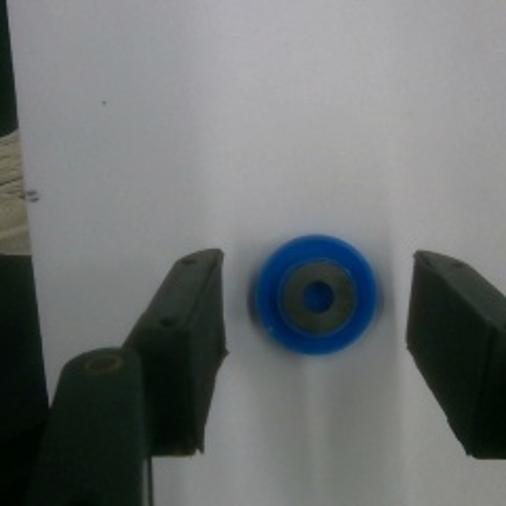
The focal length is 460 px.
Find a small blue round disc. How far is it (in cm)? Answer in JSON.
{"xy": [315, 289], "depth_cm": 11.6}
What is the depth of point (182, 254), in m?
0.115
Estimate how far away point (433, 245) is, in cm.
11.8
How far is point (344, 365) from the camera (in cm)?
12.0
